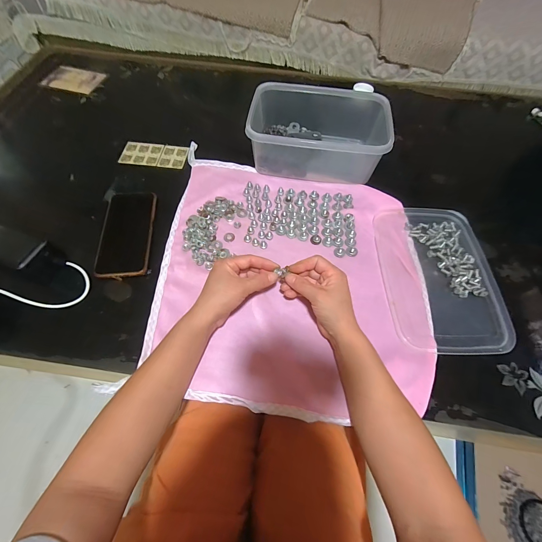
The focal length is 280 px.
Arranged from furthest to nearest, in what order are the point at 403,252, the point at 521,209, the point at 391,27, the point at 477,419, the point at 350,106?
1. the point at 391,27
2. the point at 521,209
3. the point at 350,106
4. the point at 403,252
5. the point at 477,419

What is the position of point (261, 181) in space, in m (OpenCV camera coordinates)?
(-0.017, -0.165, 0.510)

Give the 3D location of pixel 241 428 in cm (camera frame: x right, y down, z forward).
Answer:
(-4.4, 23.0, 40.4)

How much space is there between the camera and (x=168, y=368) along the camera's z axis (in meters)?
0.314

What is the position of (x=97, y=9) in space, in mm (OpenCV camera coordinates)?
(-616, -929, 985)

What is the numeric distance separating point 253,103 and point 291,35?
72.1 cm

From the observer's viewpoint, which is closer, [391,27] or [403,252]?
[403,252]

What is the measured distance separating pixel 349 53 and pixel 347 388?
112.0 cm

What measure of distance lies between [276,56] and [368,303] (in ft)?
3.456

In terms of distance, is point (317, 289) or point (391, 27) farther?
point (391, 27)

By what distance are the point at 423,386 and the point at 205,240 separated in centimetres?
37.0

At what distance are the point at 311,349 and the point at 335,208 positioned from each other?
0.834ft

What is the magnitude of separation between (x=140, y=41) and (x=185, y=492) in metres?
1.386

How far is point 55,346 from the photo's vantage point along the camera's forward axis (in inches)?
14.62

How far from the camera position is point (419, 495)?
0.261 m

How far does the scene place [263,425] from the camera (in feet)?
1.357

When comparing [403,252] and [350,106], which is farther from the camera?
[350,106]

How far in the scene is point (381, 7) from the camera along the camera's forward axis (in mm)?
1012

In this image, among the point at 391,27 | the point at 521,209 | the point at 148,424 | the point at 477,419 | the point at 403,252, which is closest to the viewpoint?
the point at 148,424

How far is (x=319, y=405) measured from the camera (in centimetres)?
33.6

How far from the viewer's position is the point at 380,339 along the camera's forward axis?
0.382 meters

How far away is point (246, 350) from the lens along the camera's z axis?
370mm

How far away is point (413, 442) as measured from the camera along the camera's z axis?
0.917ft
